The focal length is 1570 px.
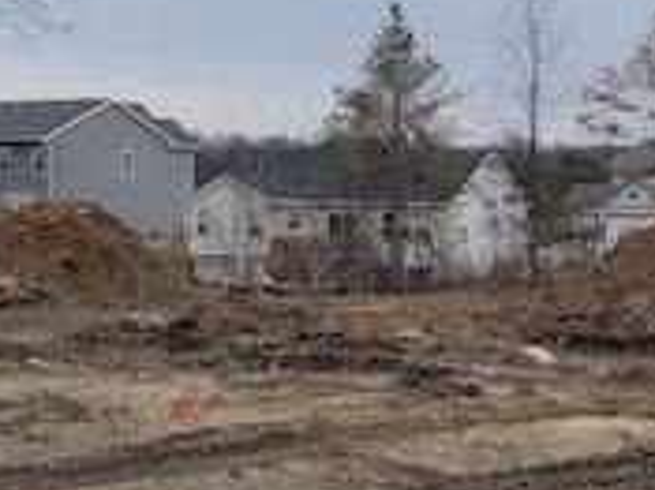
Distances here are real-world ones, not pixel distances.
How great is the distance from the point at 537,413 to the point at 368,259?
97.0 feet

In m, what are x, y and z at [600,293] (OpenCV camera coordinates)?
(5.15, 0.91, 29.30)

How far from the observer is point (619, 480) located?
1247cm

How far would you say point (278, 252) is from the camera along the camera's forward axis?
48560 millimetres

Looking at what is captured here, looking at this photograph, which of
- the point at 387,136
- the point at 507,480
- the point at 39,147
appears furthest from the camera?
the point at 39,147

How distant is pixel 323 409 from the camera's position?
15558 millimetres

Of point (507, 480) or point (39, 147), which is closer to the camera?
point (507, 480)

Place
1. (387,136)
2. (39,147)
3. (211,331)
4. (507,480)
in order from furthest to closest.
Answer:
(39,147) → (387,136) → (211,331) → (507,480)

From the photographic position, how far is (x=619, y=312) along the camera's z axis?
88.7ft

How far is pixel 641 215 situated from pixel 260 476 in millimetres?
62610

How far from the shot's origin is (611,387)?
18467 mm

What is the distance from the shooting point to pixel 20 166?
74211mm

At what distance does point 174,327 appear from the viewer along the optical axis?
24214 millimetres

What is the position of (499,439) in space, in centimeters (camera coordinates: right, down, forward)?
(154, 174, 1397)

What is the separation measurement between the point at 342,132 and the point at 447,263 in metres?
5.51

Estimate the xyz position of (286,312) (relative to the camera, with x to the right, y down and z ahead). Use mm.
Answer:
(-708, 1240, 29187)

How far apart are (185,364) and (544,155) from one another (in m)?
32.6

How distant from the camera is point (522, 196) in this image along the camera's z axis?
157 feet

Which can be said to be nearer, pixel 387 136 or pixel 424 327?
pixel 424 327

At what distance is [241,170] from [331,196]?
92.0 ft

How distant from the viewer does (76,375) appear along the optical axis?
714 inches

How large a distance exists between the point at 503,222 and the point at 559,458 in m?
38.5

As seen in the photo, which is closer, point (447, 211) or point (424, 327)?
point (424, 327)
